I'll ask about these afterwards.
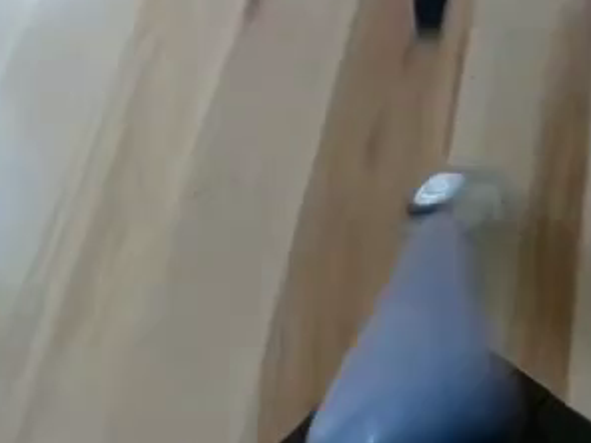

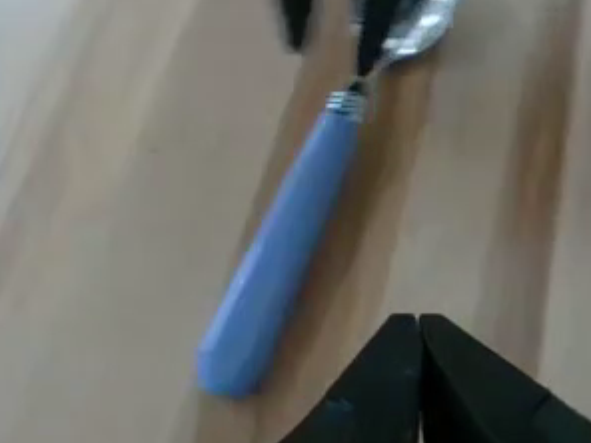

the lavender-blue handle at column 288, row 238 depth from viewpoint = 0.180m
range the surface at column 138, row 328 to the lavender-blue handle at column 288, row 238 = 0.047m
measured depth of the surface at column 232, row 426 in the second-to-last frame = 0.188m
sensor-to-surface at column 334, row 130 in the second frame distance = 0.192m
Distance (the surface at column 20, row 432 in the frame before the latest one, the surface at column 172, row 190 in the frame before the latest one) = 0.088m
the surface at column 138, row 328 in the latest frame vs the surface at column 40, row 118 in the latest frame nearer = the surface at column 138, row 328 in the latest frame
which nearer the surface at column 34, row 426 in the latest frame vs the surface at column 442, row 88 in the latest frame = the surface at column 34, row 426 in the latest frame
